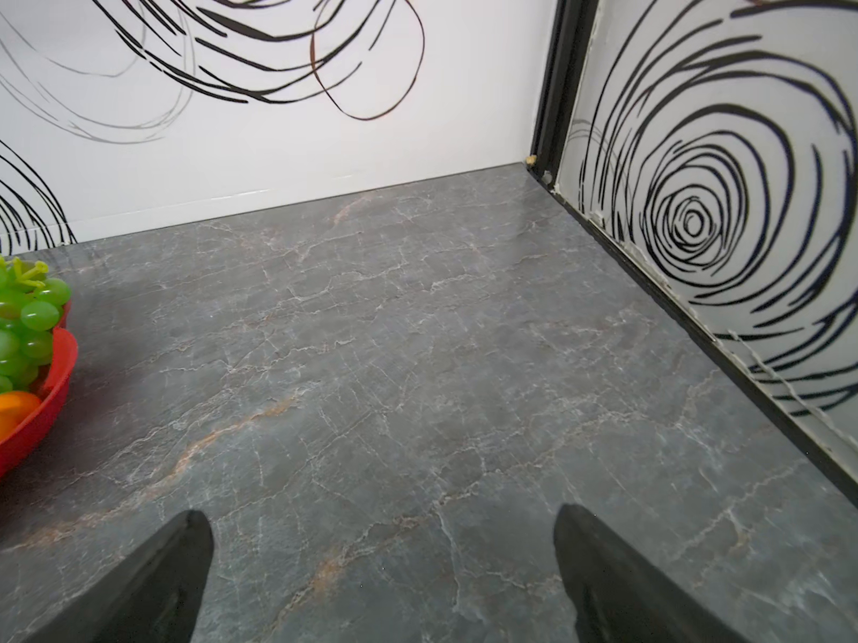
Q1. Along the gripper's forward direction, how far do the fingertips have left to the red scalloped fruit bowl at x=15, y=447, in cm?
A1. 8.5

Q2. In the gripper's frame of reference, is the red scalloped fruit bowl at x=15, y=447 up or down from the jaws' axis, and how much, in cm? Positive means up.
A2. -6.0

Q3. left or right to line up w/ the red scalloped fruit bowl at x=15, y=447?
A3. left

